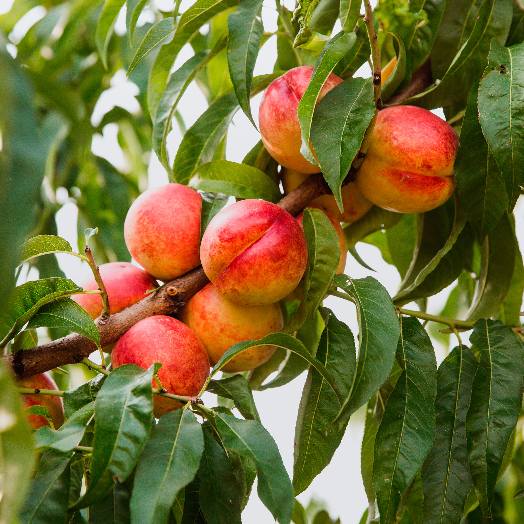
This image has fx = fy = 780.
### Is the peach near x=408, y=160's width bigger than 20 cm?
No.

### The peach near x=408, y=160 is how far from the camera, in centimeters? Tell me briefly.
Around 51.9 cm.

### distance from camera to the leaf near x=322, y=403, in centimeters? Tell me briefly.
It's about 49.6 cm away.

